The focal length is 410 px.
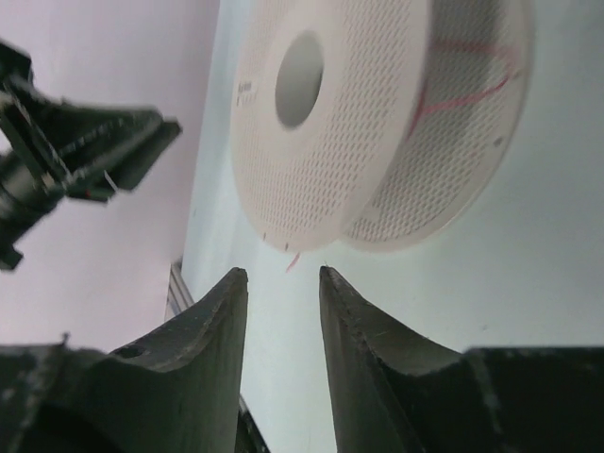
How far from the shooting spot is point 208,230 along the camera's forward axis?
22.40 inches

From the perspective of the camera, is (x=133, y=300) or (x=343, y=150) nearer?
(x=343, y=150)

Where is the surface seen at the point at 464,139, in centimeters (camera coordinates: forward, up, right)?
(21.0, 4.5, 8.3)

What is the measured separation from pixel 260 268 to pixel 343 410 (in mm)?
333

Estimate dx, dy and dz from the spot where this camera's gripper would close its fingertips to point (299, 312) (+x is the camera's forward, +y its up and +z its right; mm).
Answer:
(198, -56, 5)

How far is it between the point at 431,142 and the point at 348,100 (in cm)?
6.6

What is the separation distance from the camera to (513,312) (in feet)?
0.612

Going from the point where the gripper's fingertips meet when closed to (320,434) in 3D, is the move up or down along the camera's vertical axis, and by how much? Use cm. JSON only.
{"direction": "down", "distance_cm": 14.5}

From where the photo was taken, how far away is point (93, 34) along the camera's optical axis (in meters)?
0.554

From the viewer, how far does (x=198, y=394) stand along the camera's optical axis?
6.1cm

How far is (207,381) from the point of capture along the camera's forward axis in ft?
0.221

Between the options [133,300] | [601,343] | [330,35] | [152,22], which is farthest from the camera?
[133,300]

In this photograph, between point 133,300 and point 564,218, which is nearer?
point 564,218

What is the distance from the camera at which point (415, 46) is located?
154 mm

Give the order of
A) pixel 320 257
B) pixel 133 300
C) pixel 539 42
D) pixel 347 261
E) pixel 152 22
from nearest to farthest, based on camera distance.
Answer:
pixel 539 42
pixel 347 261
pixel 320 257
pixel 152 22
pixel 133 300

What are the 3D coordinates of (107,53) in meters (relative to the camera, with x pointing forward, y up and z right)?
(0.569, 0.249, -0.281)

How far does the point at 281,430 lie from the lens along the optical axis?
0.366 meters

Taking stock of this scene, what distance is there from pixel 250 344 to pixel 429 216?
0.275 m

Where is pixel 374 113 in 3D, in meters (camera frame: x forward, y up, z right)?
(0.174, 0.048, 0.030)

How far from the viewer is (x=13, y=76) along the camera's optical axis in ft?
1.083

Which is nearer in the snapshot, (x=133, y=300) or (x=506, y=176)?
(x=506, y=176)

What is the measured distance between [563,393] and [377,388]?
0.028 metres

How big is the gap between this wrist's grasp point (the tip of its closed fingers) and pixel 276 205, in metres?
0.102

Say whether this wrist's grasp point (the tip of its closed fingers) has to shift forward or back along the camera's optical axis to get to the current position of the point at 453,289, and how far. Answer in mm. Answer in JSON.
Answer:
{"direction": "forward", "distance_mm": 66}

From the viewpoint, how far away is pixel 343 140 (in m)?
0.192

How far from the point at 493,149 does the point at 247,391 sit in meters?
0.354

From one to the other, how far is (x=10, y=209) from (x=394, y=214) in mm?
299
